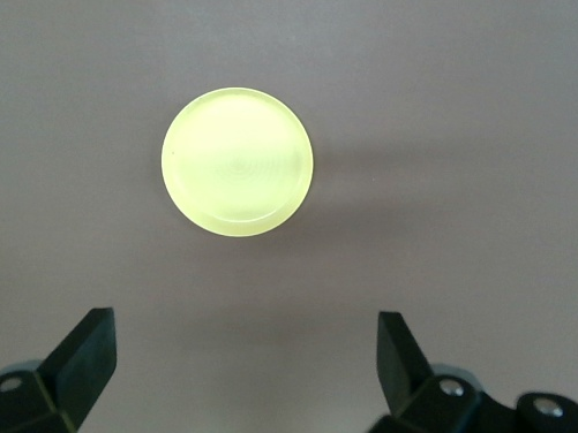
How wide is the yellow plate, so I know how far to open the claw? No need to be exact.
186 mm.
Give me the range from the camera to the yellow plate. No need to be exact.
557 mm.
